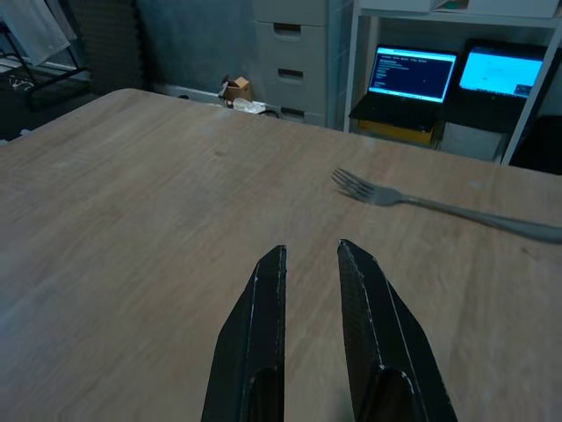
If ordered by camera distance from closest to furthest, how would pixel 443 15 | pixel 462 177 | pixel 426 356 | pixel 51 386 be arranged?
pixel 426 356 < pixel 51 386 < pixel 462 177 < pixel 443 15

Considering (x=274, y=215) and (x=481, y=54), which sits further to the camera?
(x=481, y=54)

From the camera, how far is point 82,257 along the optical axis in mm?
280

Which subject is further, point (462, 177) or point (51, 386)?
point (462, 177)

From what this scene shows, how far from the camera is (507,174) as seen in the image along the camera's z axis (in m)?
0.311

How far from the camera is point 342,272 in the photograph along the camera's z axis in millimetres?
98

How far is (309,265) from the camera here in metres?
0.253

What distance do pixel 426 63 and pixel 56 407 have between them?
1.269 metres

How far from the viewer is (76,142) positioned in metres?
0.422

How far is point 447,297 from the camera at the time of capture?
0.227 metres

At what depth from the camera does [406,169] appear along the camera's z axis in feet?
1.079

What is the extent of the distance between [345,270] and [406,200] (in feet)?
0.714

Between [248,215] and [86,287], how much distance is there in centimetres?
13.0

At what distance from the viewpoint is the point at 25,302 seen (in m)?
0.252

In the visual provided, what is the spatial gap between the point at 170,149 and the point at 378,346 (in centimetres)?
36.7

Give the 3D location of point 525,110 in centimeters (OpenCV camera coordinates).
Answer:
(63.0, -26.3, 93.8)

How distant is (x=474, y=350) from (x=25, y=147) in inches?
19.42

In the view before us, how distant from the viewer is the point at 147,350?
0.705 ft

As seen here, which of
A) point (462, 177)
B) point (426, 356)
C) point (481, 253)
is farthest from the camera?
point (462, 177)

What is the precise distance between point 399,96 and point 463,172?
3.274ft

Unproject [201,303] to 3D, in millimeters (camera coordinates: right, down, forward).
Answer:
(-55, 61, 236)

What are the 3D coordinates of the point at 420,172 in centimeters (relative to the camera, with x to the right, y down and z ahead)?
(12.2, -3.4, 32.3)
